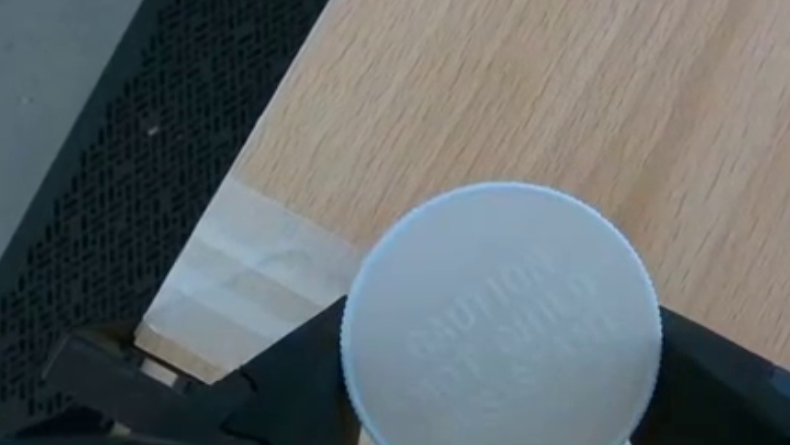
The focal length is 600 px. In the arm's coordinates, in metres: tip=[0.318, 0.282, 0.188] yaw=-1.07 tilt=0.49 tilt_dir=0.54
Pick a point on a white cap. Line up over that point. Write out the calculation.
White cap: pixel (500, 337)
Spot straight below the gripper: (485, 321)
Gap right in the picture: about 0.000 m
Gap up in the picture: about -0.001 m
Picture right, in the arm's axes = (cos(yaw), sin(yaw)) = (cos(-1.07), sin(-1.07)) = (0.480, -0.877)
Picture up, in the arm's axes = (-sin(yaw), cos(yaw)) = (0.877, 0.480)
Move = gap right * picture right + gap up * picture up = 0.000 * (0.480, -0.877) + (-0.001) * (0.877, 0.480) = (-0.001, 0.000) m
Goal = tip + move = (0.318, 0.282) + (-0.001, 0.000) = (0.317, 0.282) m
Distance to move = sqrt((-0.001)^2 + 0.000^2) = 0.001 m
Lined up before moving (within 0.02 m)? 0.001 < 0.02, so yes
